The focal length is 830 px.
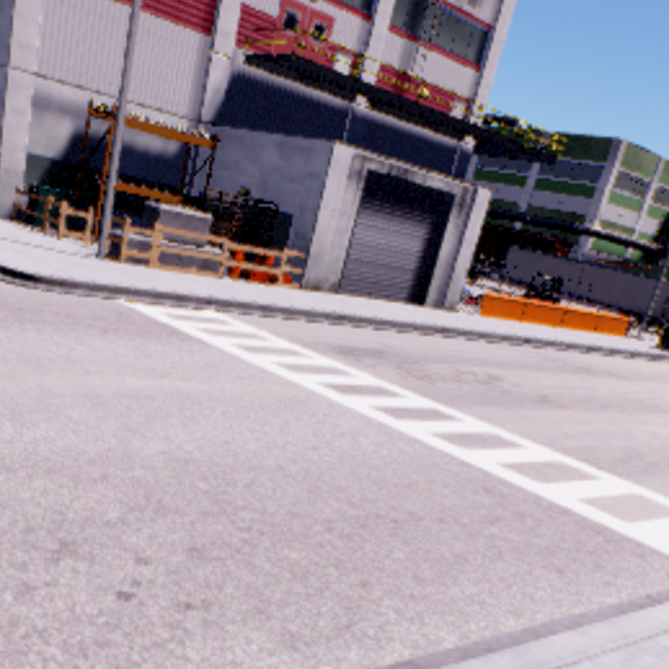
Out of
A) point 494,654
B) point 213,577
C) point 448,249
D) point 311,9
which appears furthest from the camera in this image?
point 311,9

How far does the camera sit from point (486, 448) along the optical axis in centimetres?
1378

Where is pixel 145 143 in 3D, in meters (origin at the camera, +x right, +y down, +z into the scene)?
(-7.51, -7.05, 34.19)

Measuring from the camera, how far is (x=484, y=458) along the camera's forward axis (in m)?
13.0

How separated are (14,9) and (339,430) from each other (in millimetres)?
23389

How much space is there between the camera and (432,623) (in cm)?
667

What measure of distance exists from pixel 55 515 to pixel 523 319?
3530cm

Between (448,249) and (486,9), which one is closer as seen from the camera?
(448,249)

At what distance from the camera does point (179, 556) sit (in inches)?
265

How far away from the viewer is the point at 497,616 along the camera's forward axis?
7.16 metres

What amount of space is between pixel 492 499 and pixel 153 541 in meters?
5.35

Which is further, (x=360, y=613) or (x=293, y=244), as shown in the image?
(x=293, y=244)

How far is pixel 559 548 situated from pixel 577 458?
545 centimetres

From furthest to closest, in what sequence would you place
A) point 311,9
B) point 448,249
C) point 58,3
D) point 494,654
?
1. point 311,9
2. point 448,249
3. point 58,3
4. point 494,654

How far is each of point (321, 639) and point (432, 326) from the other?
2338cm

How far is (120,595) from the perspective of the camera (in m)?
5.79

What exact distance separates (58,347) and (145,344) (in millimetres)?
2224

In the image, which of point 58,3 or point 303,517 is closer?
point 303,517

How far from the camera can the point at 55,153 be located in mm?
31711

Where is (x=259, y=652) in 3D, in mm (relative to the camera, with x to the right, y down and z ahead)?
(-523, 2242, 5487)

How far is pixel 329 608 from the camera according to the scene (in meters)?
6.47

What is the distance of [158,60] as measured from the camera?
111 ft

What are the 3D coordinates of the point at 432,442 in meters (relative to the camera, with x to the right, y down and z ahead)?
(1.51, 1.80, 13.22)
